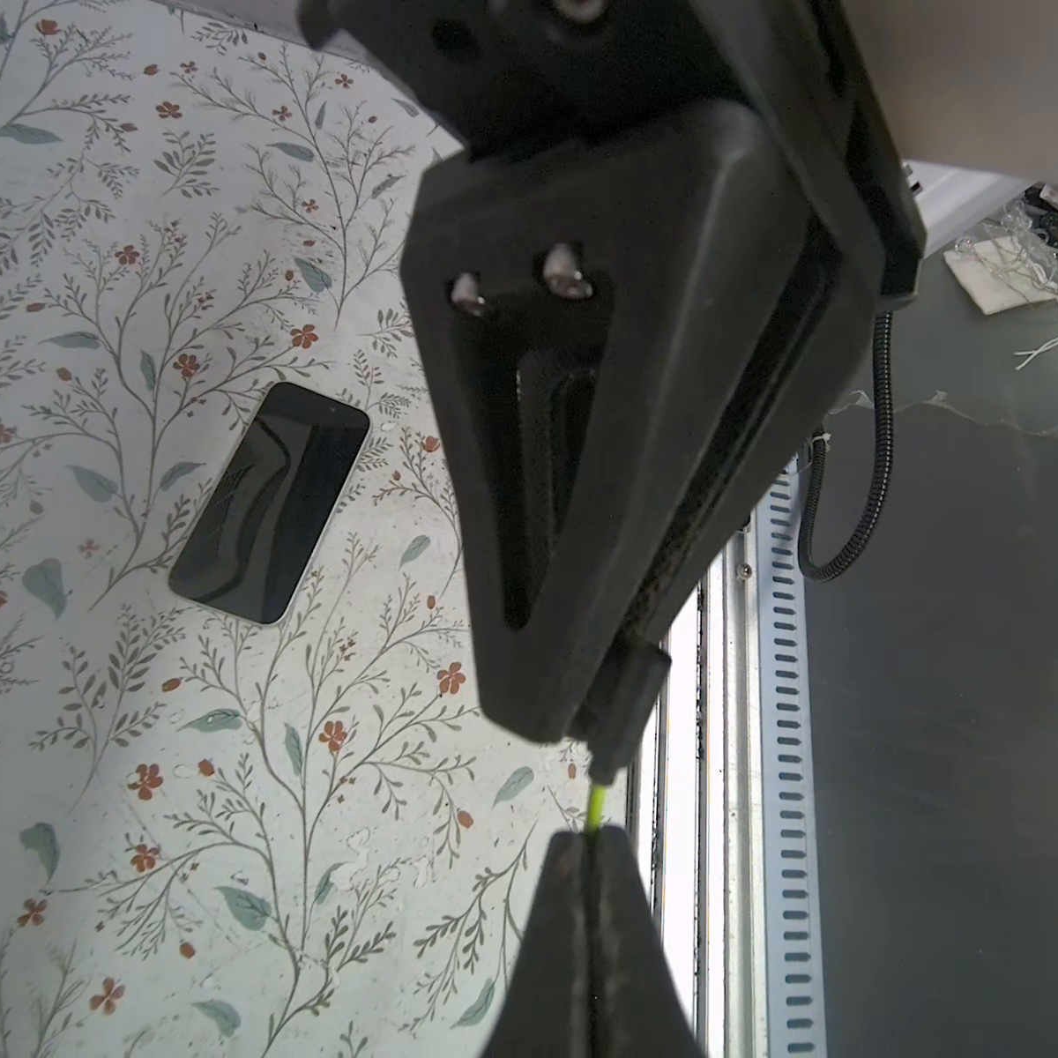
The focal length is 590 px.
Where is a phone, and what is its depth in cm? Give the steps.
Pixel: (242, 563)
Endpoints: (219, 608), (320, 394)
Size in pixels = √((320 - 219)² + (608 - 394)²) = 237 px
Physical size ≈ 14.4 cm
Distance = focal length · physical size / size in pixels = 590 · 14.4 / 237 = 35.8 cm
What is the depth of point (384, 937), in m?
0.326
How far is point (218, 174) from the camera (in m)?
0.440
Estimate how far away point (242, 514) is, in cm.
37.1
